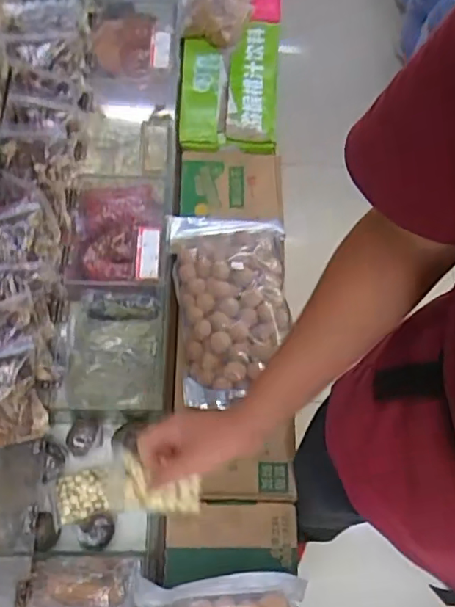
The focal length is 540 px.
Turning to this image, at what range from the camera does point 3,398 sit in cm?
70.3

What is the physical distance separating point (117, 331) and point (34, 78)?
1.361ft

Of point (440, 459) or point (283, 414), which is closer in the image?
point (440, 459)

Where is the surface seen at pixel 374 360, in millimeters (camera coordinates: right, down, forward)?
(151, 61, 553)

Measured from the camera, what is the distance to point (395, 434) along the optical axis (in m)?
0.50

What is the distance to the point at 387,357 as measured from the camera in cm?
53.5

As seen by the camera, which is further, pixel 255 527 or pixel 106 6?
pixel 106 6

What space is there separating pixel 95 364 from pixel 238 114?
558 millimetres

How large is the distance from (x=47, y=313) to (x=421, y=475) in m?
0.58

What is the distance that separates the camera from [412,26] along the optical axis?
6.000ft

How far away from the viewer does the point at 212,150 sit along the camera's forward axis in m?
1.07

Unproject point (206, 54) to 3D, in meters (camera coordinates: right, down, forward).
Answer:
(-0.041, -0.487, 1.134)

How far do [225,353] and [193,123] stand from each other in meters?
0.48

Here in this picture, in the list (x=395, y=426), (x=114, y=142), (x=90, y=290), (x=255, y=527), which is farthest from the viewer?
(x=114, y=142)

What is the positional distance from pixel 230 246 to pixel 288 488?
0.42m

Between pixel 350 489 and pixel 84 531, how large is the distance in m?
0.41

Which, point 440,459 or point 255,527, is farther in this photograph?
point 255,527

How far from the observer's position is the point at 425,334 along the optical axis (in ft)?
1.61

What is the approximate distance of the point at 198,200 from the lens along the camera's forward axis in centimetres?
101.5

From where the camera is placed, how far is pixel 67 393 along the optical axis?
80.1 centimetres

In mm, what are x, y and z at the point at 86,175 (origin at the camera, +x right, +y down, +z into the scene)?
(-240, -215, 960)

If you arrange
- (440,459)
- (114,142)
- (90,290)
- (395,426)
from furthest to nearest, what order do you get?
(114,142) → (90,290) → (395,426) → (440,459)

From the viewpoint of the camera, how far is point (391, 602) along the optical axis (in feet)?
4.21
